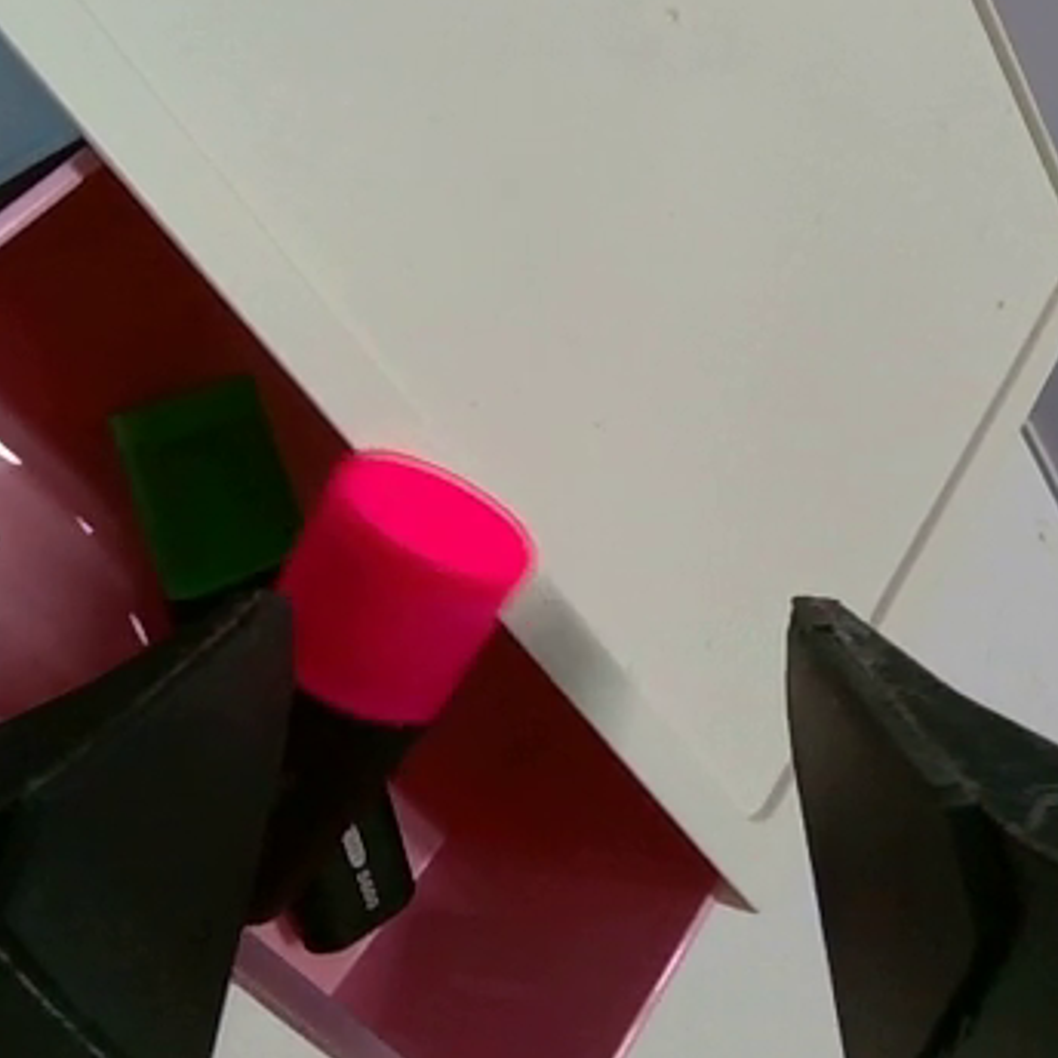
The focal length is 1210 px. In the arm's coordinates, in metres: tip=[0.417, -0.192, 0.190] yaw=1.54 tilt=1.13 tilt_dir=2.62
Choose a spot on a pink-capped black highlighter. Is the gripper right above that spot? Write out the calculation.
Pink-capped black highlighter: at (385, 644)
Where the gripper would land: (519, 619)
Error right in the picture ~ -0.016 m
Error up in the picture ~ -0.002 m
Picture right, in the arm's axes = (cos(yaw), sin(yaw)) = (cos(1.54), sin(1.54)) = (0.031, 1.000)
Picture up, in the arm's axes = (-sin(yaw), cos(yaw)) = (-1.000, 0.031)
Move = error right * picture right + error up * picture up = -0.016 * (0.031, 1.000) + (-0.002) * (-1.000, 0.031) = (0.002, -0.016) m
Goal = tip + move = (0.417, -0.192) + (0.002, -0.016) = (0.419, -0.208) m
Distance to move = sqrt(0.002**2 + (-0.016)**2) = 0.016 m
Lined up (within 0.02 m)? 0.016 < 0.02, so yes
